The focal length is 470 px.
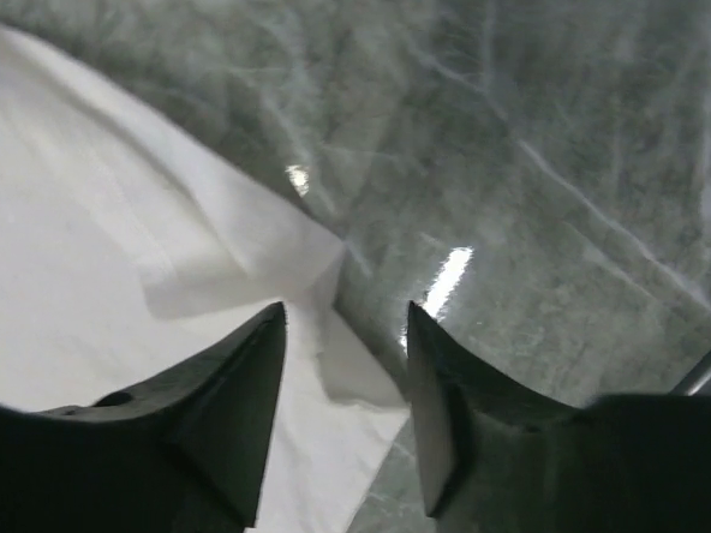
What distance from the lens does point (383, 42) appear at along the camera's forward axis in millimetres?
161

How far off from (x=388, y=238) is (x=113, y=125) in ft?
0.385

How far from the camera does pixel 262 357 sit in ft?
0.389

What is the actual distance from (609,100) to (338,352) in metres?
0.145

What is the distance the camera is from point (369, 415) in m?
0.226

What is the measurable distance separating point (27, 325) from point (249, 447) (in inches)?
7.41

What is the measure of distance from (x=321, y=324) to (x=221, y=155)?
0.082 m

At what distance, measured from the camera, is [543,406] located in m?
0.073

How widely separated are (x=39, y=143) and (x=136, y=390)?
157 mm

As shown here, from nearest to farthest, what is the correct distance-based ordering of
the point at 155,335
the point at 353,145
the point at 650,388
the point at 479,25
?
the point at 479,25
the point at 353,145
the point at 650,388
the point at 155,335

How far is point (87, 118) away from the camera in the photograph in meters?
0.186

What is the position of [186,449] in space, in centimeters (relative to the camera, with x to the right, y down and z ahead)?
(-2.5, 2.7, 7.0)

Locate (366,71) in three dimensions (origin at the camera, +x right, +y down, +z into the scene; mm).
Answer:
(4, -69, 165)

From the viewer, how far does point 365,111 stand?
6.74 inches

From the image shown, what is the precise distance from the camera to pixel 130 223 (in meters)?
0.202

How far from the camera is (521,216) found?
0.178 m

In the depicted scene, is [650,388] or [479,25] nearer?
[479,25]

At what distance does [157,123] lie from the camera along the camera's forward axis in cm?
18.0

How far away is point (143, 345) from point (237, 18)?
0.153m

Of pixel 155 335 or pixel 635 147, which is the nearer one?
pixel 635 147

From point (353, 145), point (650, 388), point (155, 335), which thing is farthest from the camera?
point (155, 335)

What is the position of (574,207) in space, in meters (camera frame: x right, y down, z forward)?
(0.082, -0.022, 0.174)

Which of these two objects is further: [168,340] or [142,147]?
[168,340]
